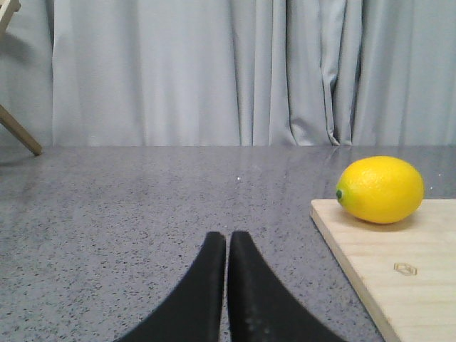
the lemon approach depth from fingertips:
19.0 centimetres
offset from gripper axis to the bamboo cutting board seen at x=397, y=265:
right: 13.6 centimetres and down: 10.7 centimetres
the lemon horizontal offset from tool tip:
right: 14.1 centimetres
the bamboo cutting board distance from lens:
28.0 centimetres
